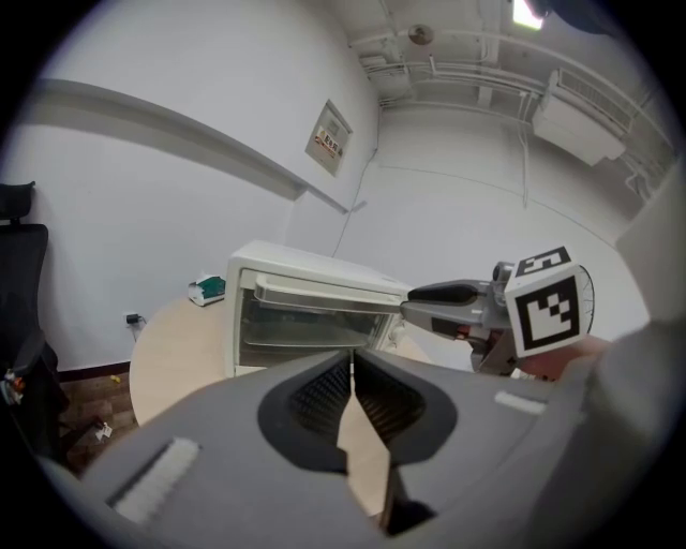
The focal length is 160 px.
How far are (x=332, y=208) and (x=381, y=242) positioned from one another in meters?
0.61

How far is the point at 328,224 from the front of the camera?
1594 millimetres

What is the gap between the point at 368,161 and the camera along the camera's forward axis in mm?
1721

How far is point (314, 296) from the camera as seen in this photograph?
233 mm

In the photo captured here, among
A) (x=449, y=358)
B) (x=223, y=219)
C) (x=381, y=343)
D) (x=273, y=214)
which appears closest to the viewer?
(x=381, y=343)

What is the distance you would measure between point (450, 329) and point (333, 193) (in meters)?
1.56

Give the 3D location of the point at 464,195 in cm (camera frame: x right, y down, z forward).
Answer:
(116.1, -76.1, 127.8)

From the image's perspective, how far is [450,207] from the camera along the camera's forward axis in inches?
52.79

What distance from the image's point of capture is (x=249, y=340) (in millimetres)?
288

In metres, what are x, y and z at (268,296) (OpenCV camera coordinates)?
(-0.104, 0.031, 0.204)

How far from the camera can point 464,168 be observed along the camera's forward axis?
1.26 meters

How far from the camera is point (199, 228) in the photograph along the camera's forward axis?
73.8cm

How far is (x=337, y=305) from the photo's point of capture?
9.85 inches

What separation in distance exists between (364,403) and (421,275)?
1.55 metres

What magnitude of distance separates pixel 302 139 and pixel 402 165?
1142 millimetres

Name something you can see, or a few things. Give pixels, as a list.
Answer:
- oven (311, 310)

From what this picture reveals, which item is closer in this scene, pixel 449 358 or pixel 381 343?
pixel 381 343

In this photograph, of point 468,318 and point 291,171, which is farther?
point 291,171
